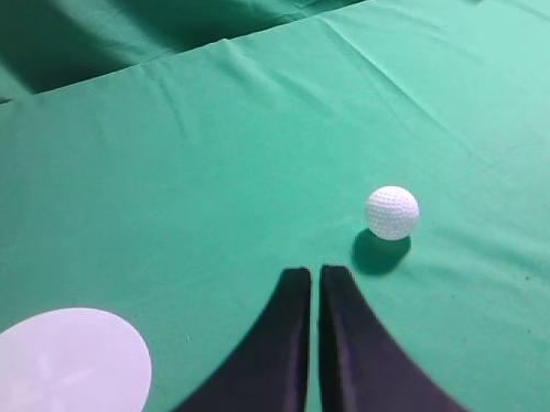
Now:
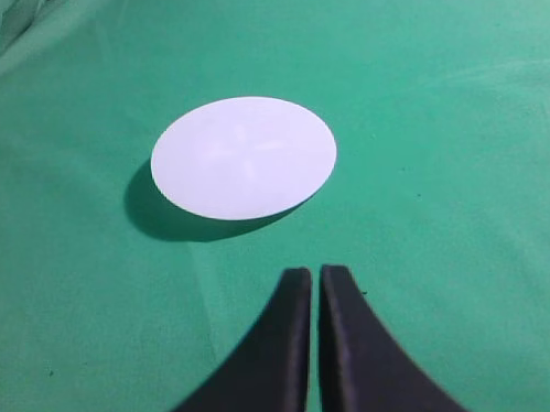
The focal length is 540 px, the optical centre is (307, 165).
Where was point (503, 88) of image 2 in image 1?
[301, 260]
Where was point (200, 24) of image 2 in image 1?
out of view
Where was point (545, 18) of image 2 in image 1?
[329, 171]
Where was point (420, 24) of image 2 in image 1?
[222, 186]
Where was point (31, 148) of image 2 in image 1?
out of view
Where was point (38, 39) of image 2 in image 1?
out of view
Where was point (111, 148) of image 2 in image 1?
out of view
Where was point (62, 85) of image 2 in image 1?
out of view
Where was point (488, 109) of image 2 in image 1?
hidden
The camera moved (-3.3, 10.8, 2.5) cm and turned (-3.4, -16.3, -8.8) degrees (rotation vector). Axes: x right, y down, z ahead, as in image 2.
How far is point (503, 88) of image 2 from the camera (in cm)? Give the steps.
Same point in image 1: (301, 260)
Lens distortion: small
Corrected for the turn = (301, 260) rotated by (3.4, 16.3, 8.8) degrees = (444, 240)
Parallax in y = 240 - 88 = 152 px
Pixels from centre = 240 - 165 = 75 px
Depth = (focal length * move down - pixels from centre * move ahead) / parallax = (540 * 10.8 - 75 * 2.5) / 152 = (5832 - 187.5) / 152 = 5644.5 / 152 = 37.1 cm
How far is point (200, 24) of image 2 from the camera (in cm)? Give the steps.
Same point in image 1: out of view, so can't triangulate
Estimated depth ≈ 53.4 cm
